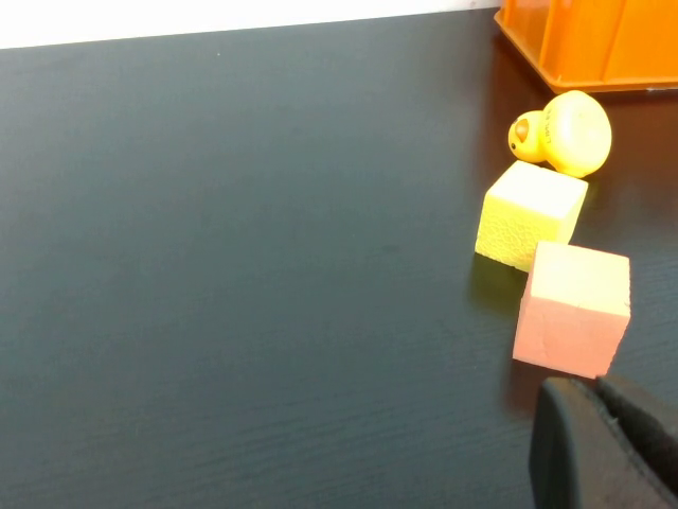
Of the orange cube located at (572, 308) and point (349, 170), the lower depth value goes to the orange cube located at (572, 308).
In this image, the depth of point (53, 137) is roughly 38cm.
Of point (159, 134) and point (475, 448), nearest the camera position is point (475, 448).
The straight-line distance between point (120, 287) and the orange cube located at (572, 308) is 19cm.
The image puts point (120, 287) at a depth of 28cm.
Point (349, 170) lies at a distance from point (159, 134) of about 12cm.
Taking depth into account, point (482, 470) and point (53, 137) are 31cm apart.
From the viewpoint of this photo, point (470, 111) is 40cm away.
